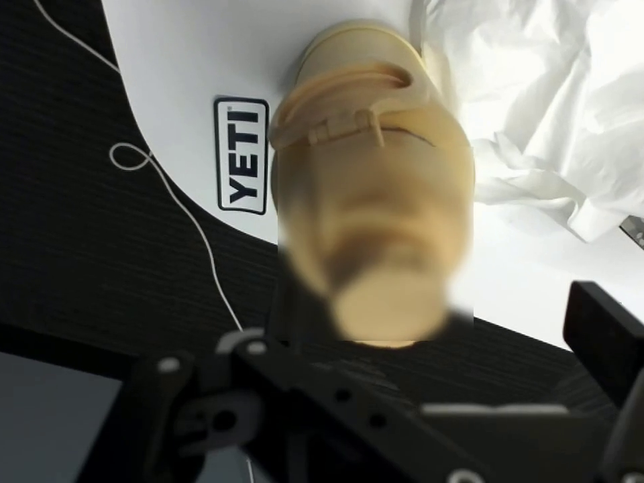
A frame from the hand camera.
Operator: Tell me the distance between the camera and the bottle at (369, 155). I need it in centimeters. Leave out the unit.
Robot: 16.8
Operator: How far off is the surface at (219, 139) from whoever took this picture? I need it in centimeters. Leave out the unit.
Robot: 40.1
Operator: Please report the distance between the lens and the surface at (492, 76). I need it in centimeters. Leave out the unit.
Robot: 32.7
